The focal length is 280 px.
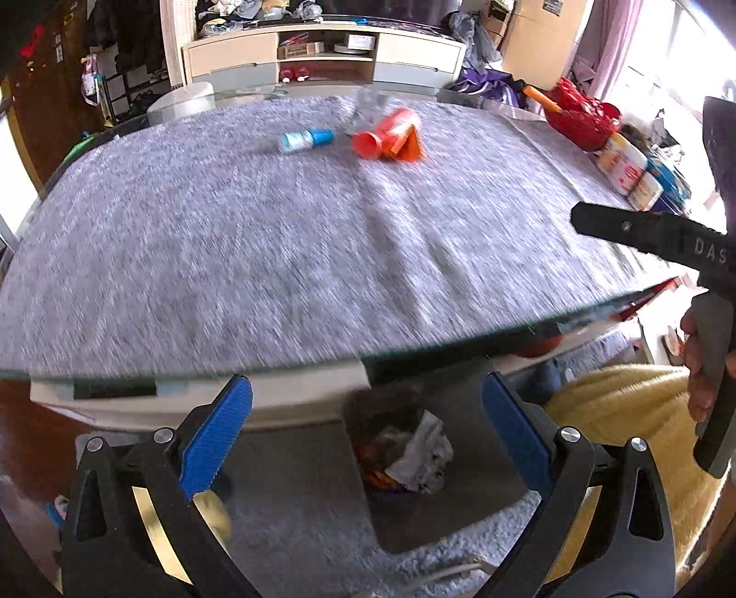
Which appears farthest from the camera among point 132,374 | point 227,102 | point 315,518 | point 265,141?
point 315,518

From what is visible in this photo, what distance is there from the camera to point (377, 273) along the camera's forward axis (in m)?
0.177

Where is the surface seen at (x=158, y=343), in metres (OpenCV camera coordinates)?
(-0.125, 0.028, 0.133)

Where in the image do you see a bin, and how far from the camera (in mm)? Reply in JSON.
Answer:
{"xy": [400, 453], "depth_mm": 407}

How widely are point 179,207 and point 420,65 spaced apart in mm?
1537

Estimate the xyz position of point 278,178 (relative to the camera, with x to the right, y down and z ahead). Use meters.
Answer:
(-0.078, -0.102, 0.221)

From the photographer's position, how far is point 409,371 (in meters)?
0.321

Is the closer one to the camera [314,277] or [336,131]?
[314,277]

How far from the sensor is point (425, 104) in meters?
0.375

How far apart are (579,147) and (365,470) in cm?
75.9

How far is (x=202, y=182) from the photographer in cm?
21.3

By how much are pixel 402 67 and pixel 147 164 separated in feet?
4.736

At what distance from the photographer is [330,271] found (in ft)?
0.571

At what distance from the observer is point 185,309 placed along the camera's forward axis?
0.147 metres

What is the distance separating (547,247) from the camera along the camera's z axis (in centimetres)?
21.9

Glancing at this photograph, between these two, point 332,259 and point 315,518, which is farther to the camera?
point 315,518

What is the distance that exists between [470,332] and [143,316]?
20.8 cm

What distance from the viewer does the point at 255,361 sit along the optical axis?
0.137m
